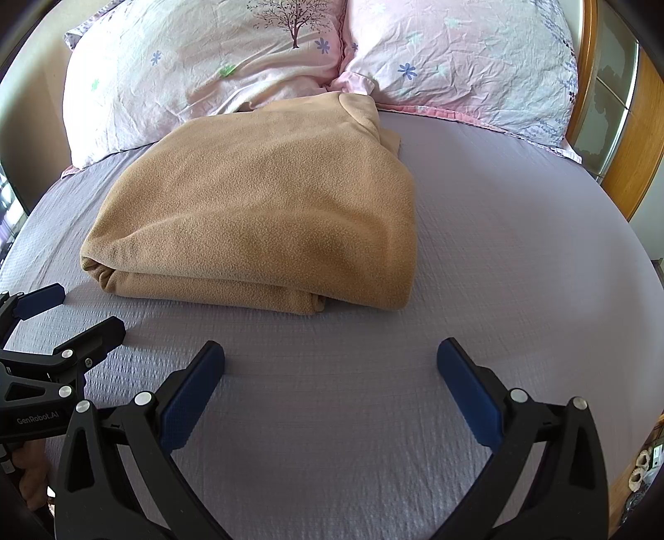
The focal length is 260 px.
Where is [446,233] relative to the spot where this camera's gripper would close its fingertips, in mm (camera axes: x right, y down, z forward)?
(73, -60, 19)

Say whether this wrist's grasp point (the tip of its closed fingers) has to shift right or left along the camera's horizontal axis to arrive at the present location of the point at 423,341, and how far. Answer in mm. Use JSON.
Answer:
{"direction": "right", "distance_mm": 42}

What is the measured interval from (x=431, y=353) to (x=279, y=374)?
0.221ft

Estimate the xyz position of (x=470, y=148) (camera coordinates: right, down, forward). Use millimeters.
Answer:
(153, -132, 224)

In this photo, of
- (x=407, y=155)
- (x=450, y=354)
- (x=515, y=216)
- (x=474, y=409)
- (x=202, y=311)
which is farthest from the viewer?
(x=407, y=155)

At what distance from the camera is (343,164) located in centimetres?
13.5

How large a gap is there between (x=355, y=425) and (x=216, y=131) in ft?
0.719

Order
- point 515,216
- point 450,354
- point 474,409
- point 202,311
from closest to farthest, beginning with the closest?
point 474,409 → point 450,354 → point 202,311 → point 515,216

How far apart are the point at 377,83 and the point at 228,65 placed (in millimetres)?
197

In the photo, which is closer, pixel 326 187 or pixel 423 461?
pixel 423 461

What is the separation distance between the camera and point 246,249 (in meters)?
0.101

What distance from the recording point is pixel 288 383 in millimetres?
98

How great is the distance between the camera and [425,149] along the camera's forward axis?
8.61 inches

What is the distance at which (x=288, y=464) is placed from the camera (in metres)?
0.077

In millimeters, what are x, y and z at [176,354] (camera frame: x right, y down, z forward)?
(-74, 41, 105)

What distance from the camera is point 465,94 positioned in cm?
25.6

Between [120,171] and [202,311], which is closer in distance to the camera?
[202,311]

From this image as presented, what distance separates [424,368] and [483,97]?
368mm

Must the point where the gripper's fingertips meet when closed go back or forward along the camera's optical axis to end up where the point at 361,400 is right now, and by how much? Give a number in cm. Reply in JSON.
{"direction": "back", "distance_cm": 3.6}

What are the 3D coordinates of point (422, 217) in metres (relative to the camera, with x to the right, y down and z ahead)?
(0.061, -0.035, 0.158)

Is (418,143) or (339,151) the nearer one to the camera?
(339,151)

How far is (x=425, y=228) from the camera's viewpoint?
151 millimetres

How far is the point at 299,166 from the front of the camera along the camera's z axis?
13.3 centimetres

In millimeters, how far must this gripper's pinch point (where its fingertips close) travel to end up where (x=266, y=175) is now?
95

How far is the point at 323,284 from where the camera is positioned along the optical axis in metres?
0.104

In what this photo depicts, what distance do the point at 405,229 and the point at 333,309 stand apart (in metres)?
0.050
